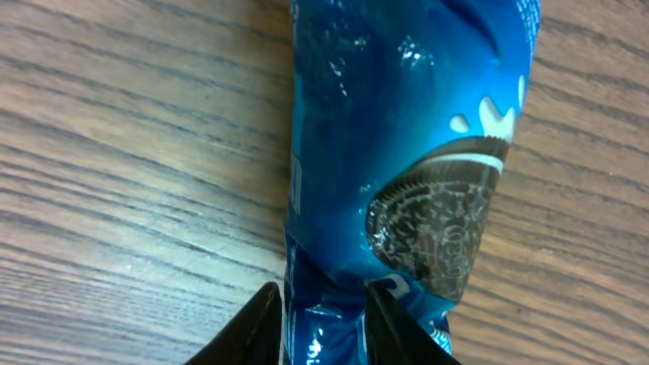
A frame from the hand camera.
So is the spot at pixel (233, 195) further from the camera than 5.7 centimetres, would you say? yes
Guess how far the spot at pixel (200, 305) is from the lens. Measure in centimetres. roughly 11.3 centimetres
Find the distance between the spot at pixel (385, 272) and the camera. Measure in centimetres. roughly 8.8 centimetres
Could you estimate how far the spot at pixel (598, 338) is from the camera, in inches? roughly 5.3 inches
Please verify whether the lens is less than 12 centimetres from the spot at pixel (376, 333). yes
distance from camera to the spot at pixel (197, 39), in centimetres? roughly 8.4 centimetres
